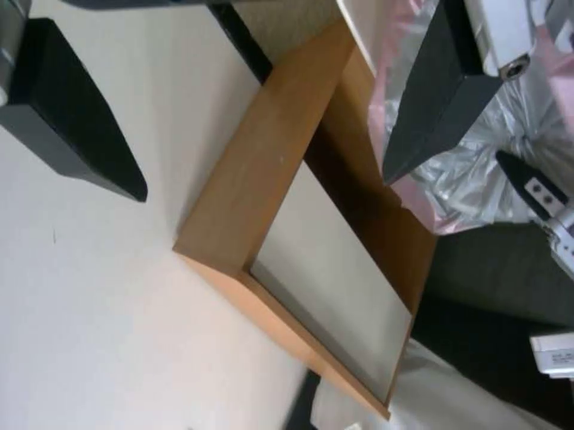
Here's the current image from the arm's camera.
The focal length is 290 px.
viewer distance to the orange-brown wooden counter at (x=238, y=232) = 43.6 cm
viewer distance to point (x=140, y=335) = 61.7 cm
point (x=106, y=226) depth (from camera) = 57.9 cm
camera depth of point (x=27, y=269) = 51.0 cm
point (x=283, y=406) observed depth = 83.1 cm
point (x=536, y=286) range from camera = 54.0 cm
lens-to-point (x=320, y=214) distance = 46.4 cm
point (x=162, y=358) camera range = 64.4 cm
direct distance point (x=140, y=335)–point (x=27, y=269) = 21.9 cm
